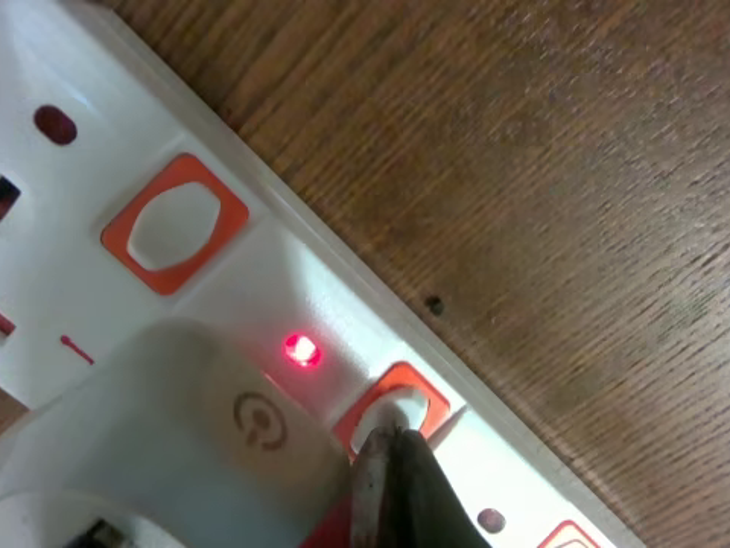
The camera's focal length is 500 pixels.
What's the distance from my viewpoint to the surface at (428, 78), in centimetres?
about 9.9 centimetres
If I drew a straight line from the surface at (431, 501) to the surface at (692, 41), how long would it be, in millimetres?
about 96 millimetres
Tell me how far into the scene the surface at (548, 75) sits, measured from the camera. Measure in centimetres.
about 9.6 centimetres
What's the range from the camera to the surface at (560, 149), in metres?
about 0.101 metres
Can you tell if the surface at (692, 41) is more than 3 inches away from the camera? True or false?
true
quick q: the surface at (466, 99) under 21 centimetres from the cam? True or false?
true
